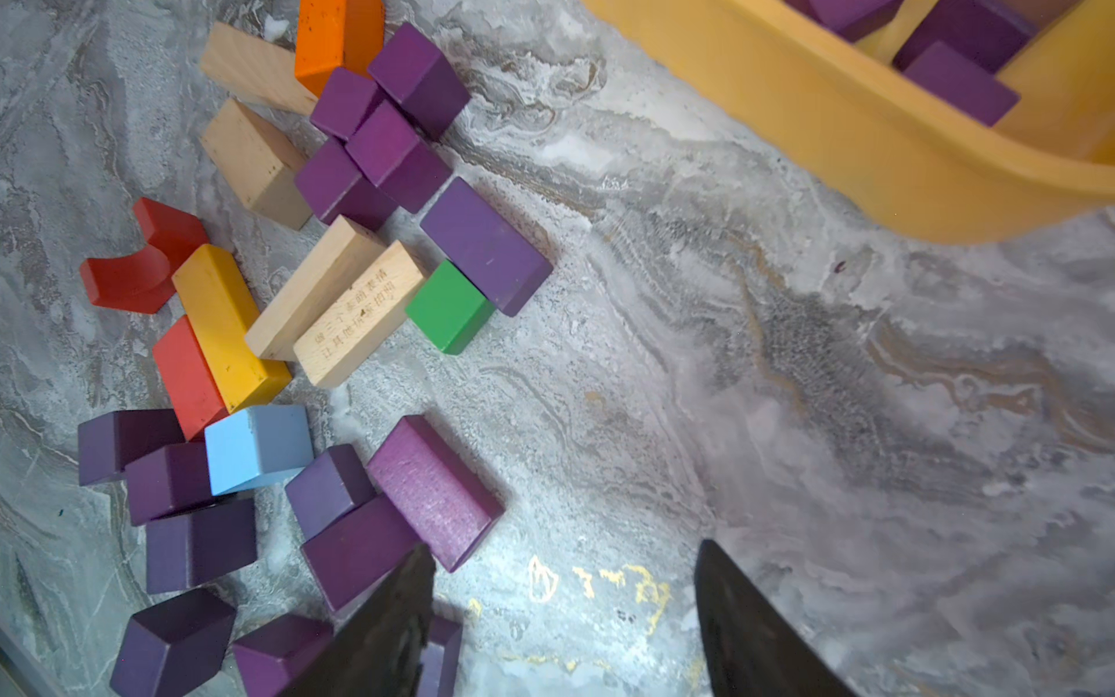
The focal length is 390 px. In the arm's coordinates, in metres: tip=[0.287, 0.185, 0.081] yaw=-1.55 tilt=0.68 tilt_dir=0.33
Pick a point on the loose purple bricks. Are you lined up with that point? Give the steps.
Loose purple bricks: at (385, 139)
Going straight down, the gripper lands at: (600, 504)
Error right in the image ~ -0.091 m
Error up in the image ~ 0.149 m
Image right, in the arm's axes = (cos(yaw), sin(yaw)) = (cos(-1.55), sin(-1.55)) = (0.021, -1.000)
Image up, in the arm's axes = (-sin(yaw), cos(yaw)) = (1.000, 0.021)
Move = error right * image right + error up * image up = -0.091 * (0.021, -1.000) + 0.149 * (1.000, 0.021) = (0.147, 0.094) m
Goal = tip + move = (0.287, 0.185) + (0.147, 0.094) = (0.434, 0.279) m
Length of the move = sqrt(0.147**2 + 0.094**2) = 0.174 m
Lined up (within 0.02 m)? 0.174 >= 0.02, so no
